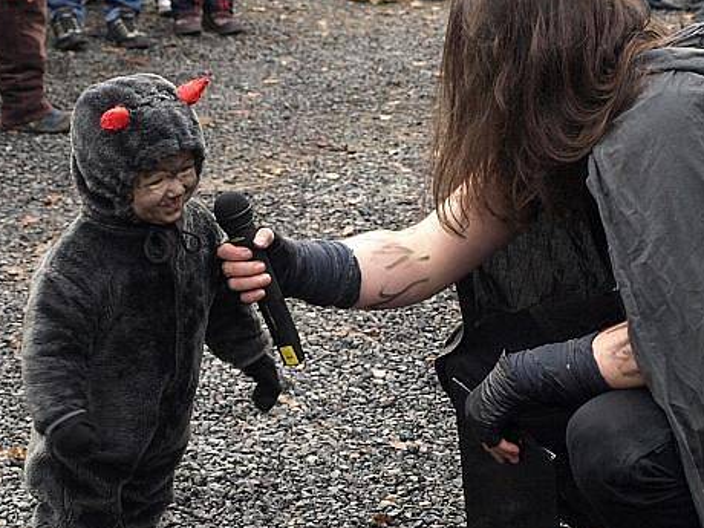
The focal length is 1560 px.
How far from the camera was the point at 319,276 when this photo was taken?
9.33 ft

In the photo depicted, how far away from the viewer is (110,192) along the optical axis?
102 inches

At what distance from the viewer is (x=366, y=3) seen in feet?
30.4

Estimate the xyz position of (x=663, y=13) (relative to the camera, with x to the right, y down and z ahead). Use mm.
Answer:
(1789, -1444, 8891)

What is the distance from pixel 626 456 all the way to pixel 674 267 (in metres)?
0.31

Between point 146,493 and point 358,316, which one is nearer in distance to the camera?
point 146,493

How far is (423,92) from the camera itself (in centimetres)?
733

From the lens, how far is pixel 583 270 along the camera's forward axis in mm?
2878

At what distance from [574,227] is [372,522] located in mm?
916

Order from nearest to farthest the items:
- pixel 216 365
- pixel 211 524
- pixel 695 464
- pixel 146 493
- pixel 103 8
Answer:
pixel 695 464 → pixel 146 493 → pixel 211 524 → pixel 216 365 → pixel 103 8

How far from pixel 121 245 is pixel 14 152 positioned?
12.3 ft

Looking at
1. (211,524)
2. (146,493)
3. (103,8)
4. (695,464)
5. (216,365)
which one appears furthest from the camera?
(103,8)

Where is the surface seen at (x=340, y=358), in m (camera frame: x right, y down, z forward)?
(-0.03, 0.26, 4.30)

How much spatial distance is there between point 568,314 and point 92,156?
36.5 inches

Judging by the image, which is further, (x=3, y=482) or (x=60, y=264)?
(x=3, y=482)

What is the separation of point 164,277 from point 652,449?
87cm

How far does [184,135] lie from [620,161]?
720mm

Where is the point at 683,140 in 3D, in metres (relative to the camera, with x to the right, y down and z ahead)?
(0.52, -0.20, 2.43)

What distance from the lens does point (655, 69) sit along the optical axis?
2.56 metres

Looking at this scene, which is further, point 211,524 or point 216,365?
point 216,365

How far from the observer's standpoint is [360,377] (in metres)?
4.18

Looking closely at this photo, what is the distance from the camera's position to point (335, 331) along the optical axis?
4497 mm

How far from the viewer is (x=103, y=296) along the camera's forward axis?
2.63 meters
